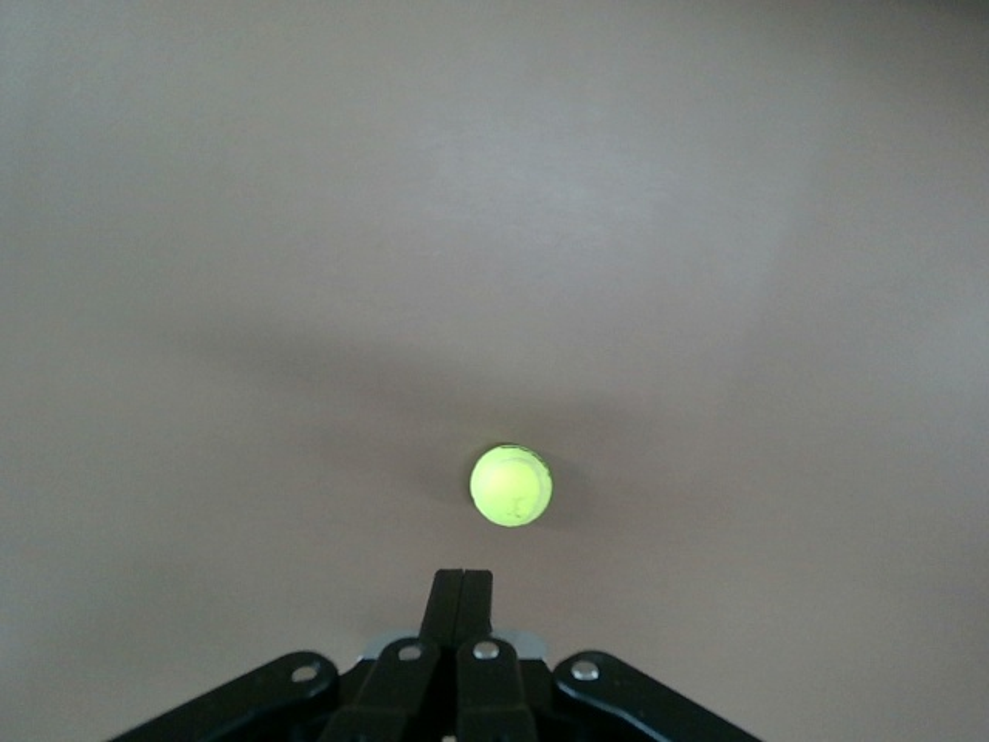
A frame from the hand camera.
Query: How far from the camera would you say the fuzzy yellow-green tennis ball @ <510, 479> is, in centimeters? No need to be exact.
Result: 46 cm.
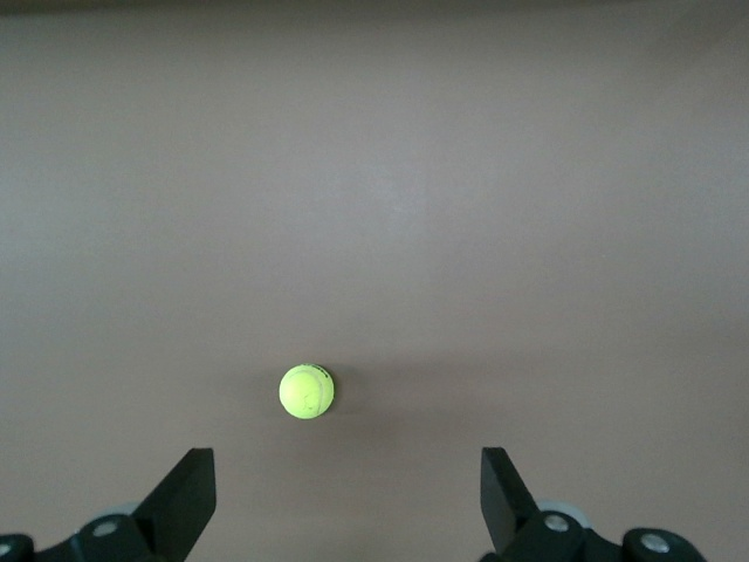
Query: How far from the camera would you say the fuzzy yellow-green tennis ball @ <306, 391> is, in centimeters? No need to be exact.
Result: 53 cm.
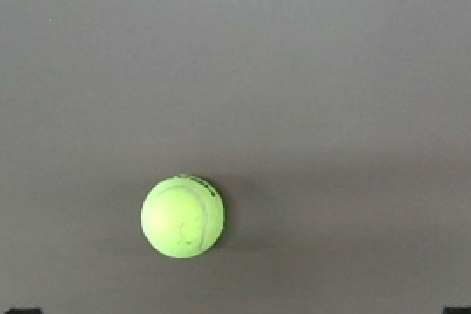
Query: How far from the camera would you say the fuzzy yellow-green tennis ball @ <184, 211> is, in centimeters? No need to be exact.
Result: 52 cm.
